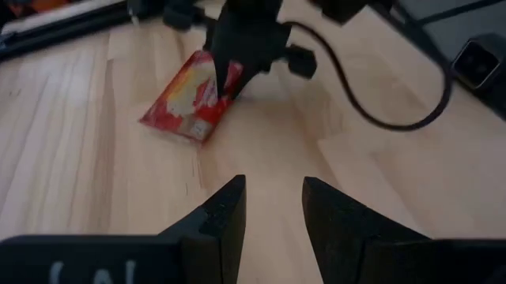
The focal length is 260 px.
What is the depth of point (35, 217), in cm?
30.0
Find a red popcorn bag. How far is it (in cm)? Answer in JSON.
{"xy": [186, 110], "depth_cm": 33.2}
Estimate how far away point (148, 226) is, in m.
0.273
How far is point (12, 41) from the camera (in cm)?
54.8
